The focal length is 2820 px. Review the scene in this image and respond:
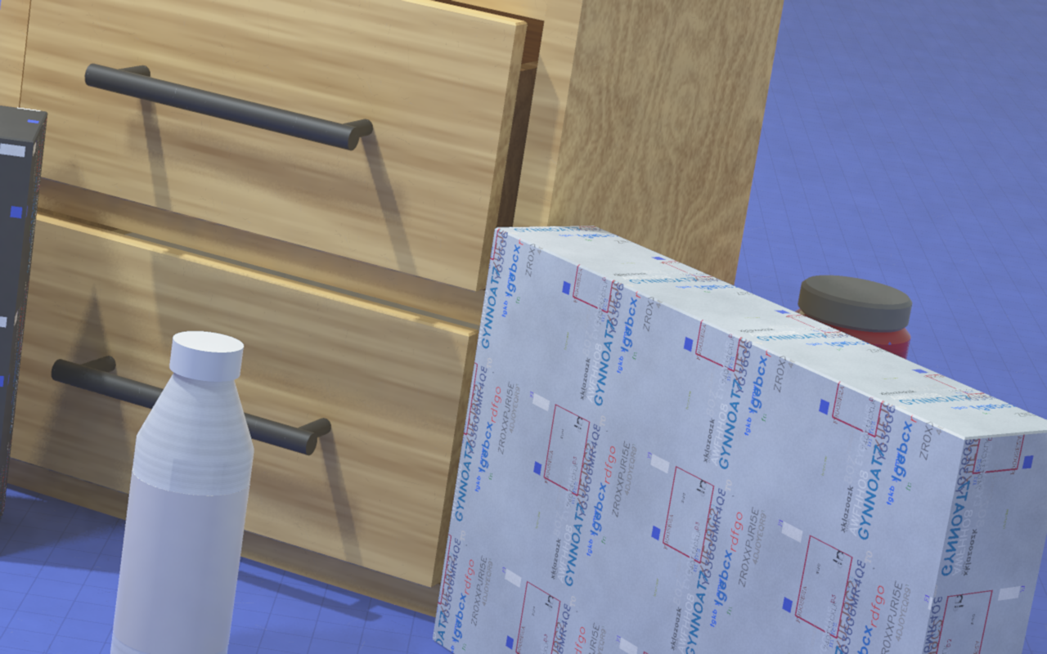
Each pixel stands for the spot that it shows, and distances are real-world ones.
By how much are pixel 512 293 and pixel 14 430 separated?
0.998ft

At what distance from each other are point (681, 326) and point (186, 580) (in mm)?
238

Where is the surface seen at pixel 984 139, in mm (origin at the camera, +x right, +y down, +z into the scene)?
(476, -194, 2918)

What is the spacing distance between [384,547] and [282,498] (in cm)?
5.8

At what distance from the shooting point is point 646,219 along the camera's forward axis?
140.0 cm

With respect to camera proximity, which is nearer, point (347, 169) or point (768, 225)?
point (347, 169)

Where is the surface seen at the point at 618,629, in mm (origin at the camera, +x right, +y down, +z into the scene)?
(41, 129, 1208)

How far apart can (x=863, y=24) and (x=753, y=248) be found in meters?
1.464

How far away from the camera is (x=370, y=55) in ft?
4.252

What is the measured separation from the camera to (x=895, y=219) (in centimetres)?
244.2

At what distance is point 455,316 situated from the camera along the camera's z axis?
1314 mm

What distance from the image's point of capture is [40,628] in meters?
1.259

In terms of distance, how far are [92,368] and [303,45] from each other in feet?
0.620

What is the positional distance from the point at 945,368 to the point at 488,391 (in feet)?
2.477

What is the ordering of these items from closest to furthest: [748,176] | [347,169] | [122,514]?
[347,169], [122,514], [748,176]

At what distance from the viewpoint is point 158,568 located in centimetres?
120.1

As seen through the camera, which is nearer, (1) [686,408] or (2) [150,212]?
(1) [686,408]

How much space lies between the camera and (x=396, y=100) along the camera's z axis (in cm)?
129.4

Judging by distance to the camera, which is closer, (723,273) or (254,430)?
(254,430)

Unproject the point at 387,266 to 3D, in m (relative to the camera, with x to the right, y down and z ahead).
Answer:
(-0.063, -0.028, 1.311)

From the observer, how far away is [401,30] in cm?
128.7

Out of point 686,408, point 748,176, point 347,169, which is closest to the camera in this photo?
point 686,408

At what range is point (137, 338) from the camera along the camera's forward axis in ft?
4.515
